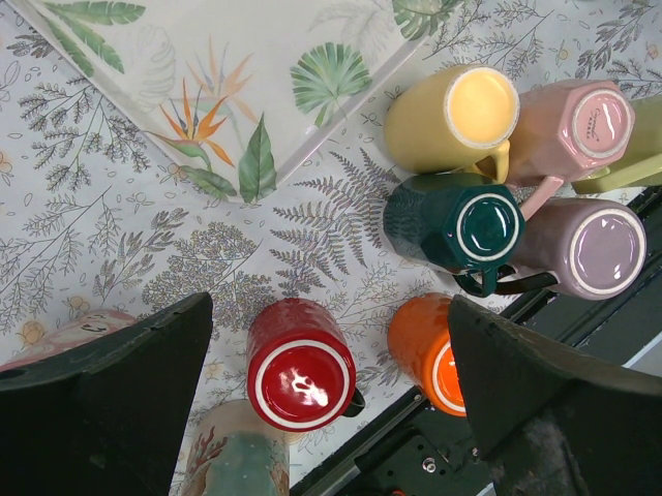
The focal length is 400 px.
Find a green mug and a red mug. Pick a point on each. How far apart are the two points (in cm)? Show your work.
Green mug: at (458, 222), depth ~ 27.1 cm
Red mug: at (302, 371), depth ~ 29.5 cm
Difference in the image plane ~ 15.1 cm
Depth difference = 29.5 - 27.1 = 2.4 cm
Total distance = sqrt(difference in the image plane**2 + depth difference**2) = sqrt(15.1**2 + 2.4**2) = 15.3 cm
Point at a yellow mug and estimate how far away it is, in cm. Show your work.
Pixel: (453, 121)
Opposite edges: (445, 171), (457, 65)
Size in the image = sqrt((457 - 445)**2 + (171 - 65)**2) = 107 px
Real size ~ 7.8 cm
Depth = focal length * real size / size in the image = 400 * 7.8 / 107 = 29.2 cm
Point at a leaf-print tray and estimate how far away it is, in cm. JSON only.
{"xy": [238, 87], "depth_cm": 33.9}
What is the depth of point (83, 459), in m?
0.073
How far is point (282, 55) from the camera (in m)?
0.340
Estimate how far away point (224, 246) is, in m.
0.359
